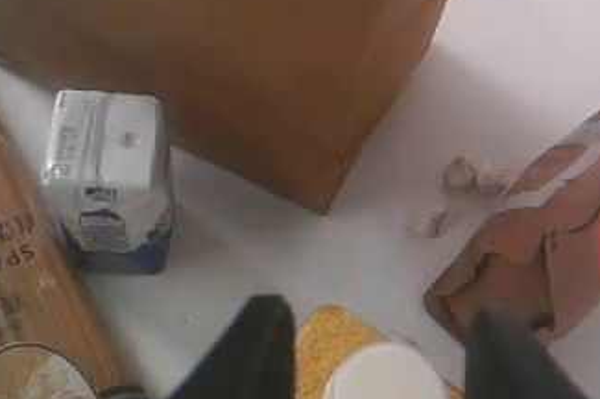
If the brown pouch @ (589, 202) were knocked straight sideways toward the closer of the photo's left and right edges, which edge would it head for, left or right?
Options: left | right
Answer: right
From which side should air be blown at the brown pouch to move it toward the photo's middle, right or left?
Options: right | left
Answer: right
